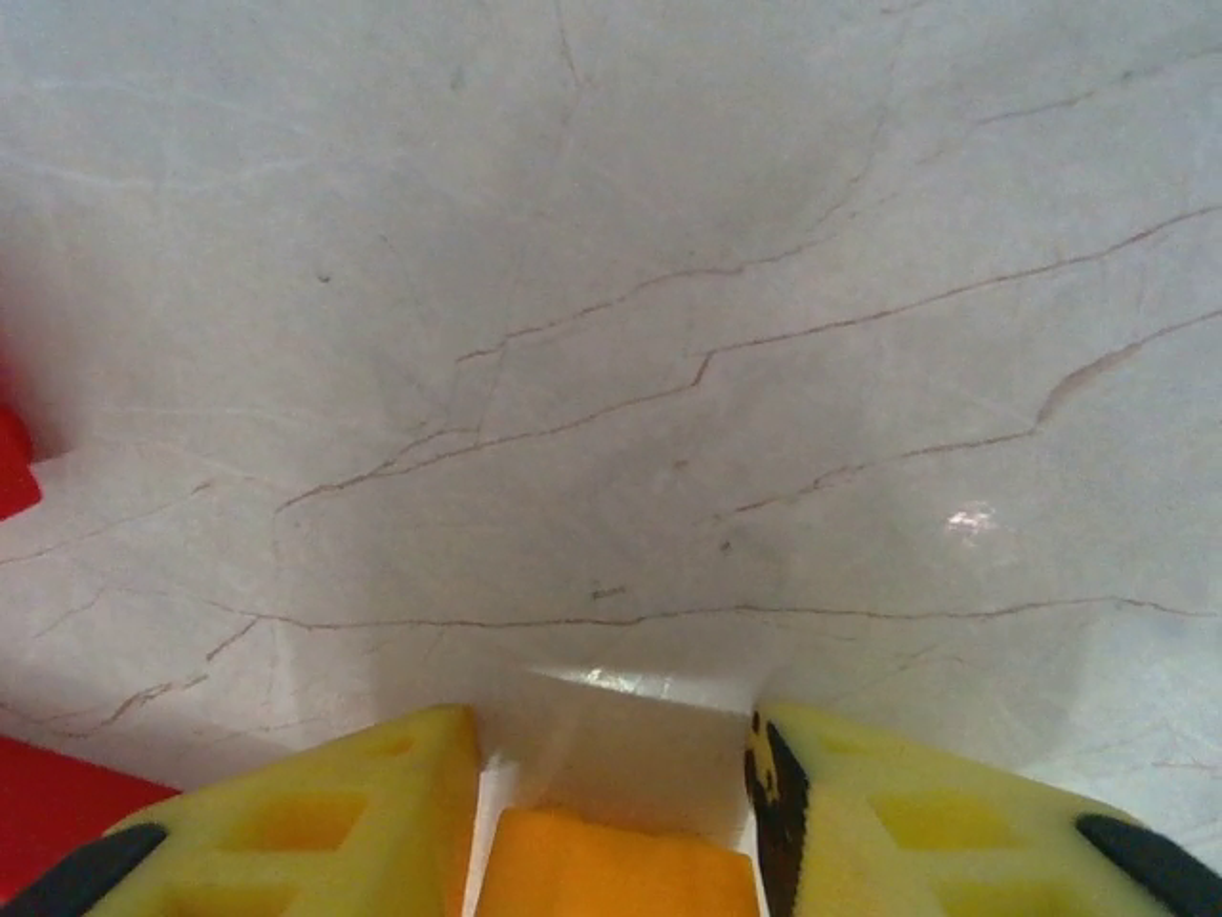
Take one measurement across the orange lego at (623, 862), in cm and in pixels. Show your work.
Actual size ~ 3.2 cm
Opposite edges: (491, 862), (749, 862)
Apparent size = 749 - 491 = 258 px
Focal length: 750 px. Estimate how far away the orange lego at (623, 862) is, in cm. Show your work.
Distance = focal length * actual size / apparent size = 750 * 3.2 / 258 = 9.3 cm
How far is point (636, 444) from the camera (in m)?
0.080
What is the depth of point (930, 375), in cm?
7.5
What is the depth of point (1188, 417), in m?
0.075
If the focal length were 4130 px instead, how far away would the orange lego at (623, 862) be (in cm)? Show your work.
Distance = focal length * actual size / apparent size = 4130 * 3.2 / 258 = 51.2 cm
